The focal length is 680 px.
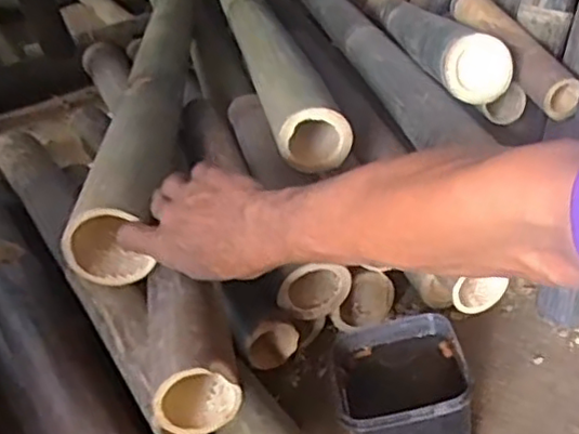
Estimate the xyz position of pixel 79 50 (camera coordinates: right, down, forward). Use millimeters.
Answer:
(-400, -341, 1547)

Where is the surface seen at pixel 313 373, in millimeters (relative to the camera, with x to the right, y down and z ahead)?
(32, 169, 755)

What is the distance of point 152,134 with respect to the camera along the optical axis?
770 millimetres

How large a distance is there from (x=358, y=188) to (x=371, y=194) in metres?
0.012

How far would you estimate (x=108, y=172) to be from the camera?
2.095 ft

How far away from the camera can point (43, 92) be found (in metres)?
1.533

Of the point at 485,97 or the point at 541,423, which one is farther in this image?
the point at 485,97

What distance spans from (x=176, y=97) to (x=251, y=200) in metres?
0.436

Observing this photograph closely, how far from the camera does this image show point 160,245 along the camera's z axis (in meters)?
0.565

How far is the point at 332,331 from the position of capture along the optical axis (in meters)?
0.783

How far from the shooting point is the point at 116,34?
5.284ft

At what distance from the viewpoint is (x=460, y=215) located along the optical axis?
32.8 centimetres

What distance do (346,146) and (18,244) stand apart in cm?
36.5

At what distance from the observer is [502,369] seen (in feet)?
2.272

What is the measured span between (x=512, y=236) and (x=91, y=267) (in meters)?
0.413

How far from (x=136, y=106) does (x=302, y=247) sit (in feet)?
1.279

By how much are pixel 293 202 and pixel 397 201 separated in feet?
0.344

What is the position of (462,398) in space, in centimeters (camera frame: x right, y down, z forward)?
(13.8, 14.6, 52.8)

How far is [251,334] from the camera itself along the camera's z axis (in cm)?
67.6
